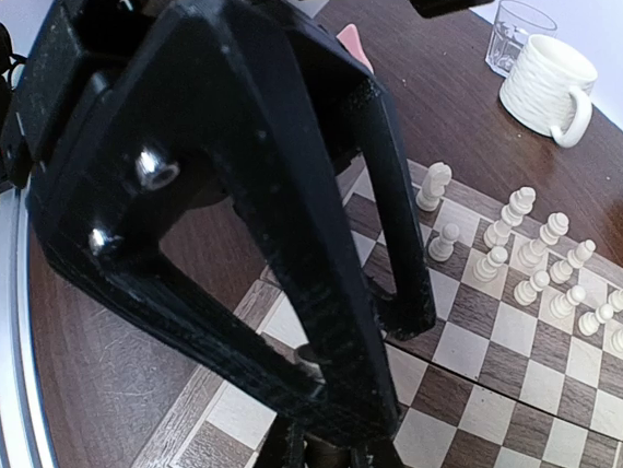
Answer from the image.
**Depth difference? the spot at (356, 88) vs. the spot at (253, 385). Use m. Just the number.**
0.035

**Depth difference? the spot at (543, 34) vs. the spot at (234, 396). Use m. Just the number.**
0.158

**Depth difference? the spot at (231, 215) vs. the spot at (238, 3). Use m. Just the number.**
0.233

